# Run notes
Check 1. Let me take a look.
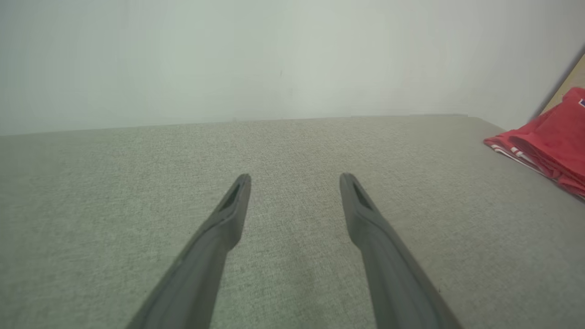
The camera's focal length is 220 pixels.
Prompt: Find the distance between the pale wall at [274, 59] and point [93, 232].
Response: 0.403 m

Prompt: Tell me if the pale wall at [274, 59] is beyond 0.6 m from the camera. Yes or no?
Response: no

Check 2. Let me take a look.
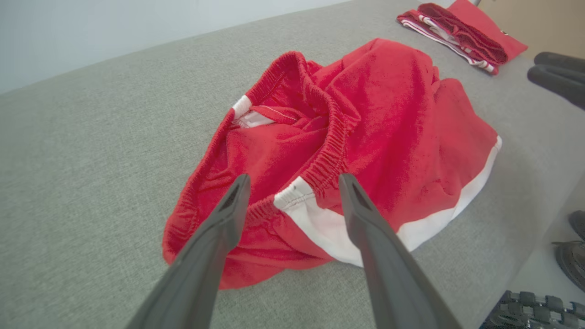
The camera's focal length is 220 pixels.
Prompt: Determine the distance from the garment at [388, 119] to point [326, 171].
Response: 0.078 m

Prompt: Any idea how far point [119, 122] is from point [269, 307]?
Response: 0.216 m

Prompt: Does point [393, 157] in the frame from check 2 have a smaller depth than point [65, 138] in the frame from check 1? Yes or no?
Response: yes

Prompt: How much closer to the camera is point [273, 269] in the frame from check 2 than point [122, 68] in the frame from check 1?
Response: 0.189 m

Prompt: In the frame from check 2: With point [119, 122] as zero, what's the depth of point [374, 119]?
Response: -0.037 m

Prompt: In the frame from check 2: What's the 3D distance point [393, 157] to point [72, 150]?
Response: 0.277 m

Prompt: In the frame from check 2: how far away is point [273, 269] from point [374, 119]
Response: 0.136 m

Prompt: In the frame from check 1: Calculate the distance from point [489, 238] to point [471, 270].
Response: 0.048 m

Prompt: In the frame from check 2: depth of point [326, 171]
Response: 0.135 m

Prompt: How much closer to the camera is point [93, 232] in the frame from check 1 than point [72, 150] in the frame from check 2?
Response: 0.056 m

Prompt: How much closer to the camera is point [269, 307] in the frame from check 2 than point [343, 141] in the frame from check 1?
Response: 0.137 m

